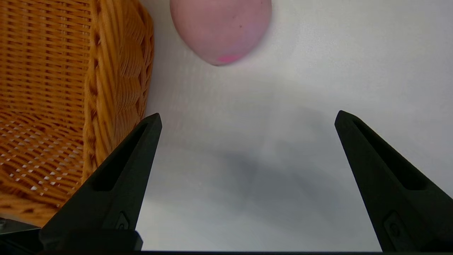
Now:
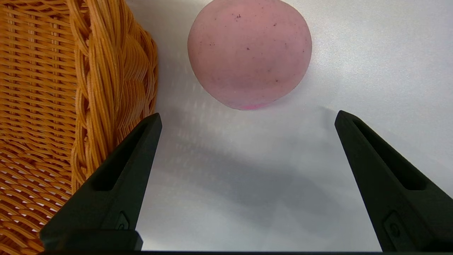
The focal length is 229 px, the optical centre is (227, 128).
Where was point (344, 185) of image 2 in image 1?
[311, 138]
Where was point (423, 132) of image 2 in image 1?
[372, 84]
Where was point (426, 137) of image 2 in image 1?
[375, 89]
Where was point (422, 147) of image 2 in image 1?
[372, 97]
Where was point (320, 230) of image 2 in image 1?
[294, 181]
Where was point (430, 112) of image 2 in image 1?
[376, 66]
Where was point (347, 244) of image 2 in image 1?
[317, 192]
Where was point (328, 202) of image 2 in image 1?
[299, 155]
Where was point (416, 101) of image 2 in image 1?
[364, 57]
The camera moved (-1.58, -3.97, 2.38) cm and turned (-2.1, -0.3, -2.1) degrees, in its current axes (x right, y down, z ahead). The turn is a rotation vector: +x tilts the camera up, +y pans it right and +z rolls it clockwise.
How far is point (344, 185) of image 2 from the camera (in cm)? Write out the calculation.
In image 1: (311, 138)
Lens distortion: small
Corrected for the turn = (311, 138) rotated by (2.1, 0.3, 2.1) degrees = (312, 133)
Shift in y = 133 − 185 = -52 px
Pixels from centre = 133 − 128 = 5 px
Depth = (focal length × move down − pixels from centre × move ahead) / shift = (229 × (-3.97) − 5 × 2.38) / (-52) = (-909.13 − 11.9) / (-52) = -921.03 / (-52) = 17.7 cm
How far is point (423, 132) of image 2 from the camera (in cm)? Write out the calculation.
In image 1: (372, 84)
Lens distortion: small
Corrected for the turn = (372, 84) rotated by (2.1, 0.3, 2.1) degrees = (376, 81)
Shift in y = 81 − 132 = -51 px
Pixels from centre = 81 − 128 = -47 px
Depth = (focal length × move down − pixels from centre × move ahead) / shift = (229 × (-3.97) − (-47) × 2.38) / (-51) = (-909.13 − (-111.86)) / (-51) = -797.27 / (-51) = 15.6 cm
